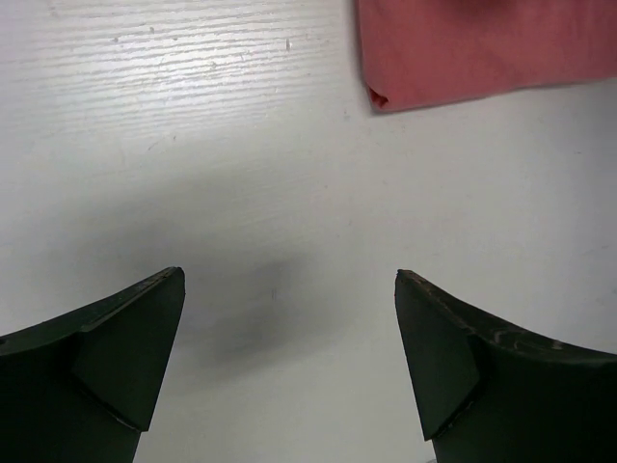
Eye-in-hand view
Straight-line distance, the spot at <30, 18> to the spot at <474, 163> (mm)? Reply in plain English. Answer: Just about 275 mm.
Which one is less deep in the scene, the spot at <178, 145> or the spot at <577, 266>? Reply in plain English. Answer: That would be the spot at <178, 145>.
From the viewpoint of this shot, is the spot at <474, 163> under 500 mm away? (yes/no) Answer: yes
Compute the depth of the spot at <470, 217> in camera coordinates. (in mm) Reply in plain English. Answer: About 283 mm.
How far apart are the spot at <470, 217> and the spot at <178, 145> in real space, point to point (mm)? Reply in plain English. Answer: Roughly 212 mm in a straight line.
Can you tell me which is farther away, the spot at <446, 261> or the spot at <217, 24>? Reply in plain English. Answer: It would be the spot at <446, 261>.
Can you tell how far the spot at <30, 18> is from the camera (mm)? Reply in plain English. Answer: About 178 mm.
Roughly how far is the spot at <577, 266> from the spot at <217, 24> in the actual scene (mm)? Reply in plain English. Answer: roughly 347 mm
